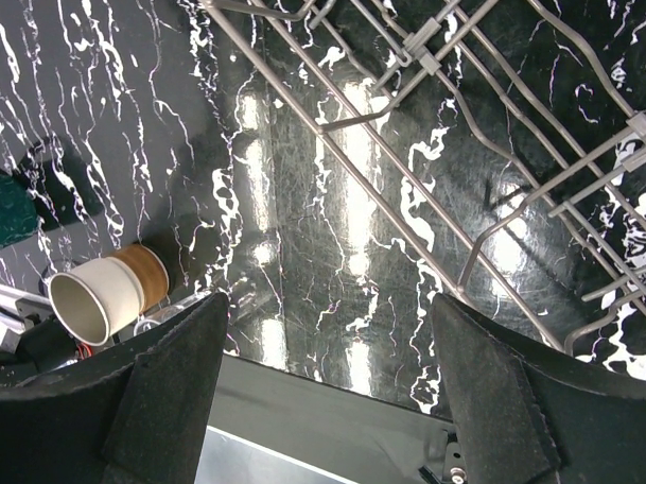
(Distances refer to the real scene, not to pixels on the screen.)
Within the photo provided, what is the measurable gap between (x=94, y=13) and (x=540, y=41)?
349 mm

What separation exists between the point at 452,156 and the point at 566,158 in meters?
0.067

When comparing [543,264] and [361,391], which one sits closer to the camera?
[543,264]

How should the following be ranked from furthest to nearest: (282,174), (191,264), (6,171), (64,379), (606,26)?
1. (6,171)
2. (191,264)
3. (282,174)
4. (606,26)
5. (64,379)

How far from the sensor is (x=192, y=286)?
433 millimetres

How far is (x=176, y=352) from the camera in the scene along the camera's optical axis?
10.2cm

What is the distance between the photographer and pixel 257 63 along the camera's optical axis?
208 mm

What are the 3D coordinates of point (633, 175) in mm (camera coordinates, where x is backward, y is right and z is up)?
(-229, 176, 38)

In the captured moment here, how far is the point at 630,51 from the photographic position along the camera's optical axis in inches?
8.30

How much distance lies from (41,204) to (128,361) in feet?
1.665

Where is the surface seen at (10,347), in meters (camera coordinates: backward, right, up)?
(-0.514, -0.386, -0.130)

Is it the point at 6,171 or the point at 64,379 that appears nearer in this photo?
the point at 64,379

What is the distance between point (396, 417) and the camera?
1.230ft

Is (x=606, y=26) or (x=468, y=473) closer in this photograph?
(x=468, y=473)

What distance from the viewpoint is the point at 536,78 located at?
0.233 metres

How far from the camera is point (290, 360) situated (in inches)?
16.15

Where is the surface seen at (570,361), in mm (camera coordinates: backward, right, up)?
(-84, 52, -25)

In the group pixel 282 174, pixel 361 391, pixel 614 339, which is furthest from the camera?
pixel 361 391

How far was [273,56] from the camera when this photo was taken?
11.81 inches

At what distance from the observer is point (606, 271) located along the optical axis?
0.255 metres

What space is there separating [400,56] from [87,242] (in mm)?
411

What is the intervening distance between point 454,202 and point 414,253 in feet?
0.163

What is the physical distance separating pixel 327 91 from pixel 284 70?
3.6cm
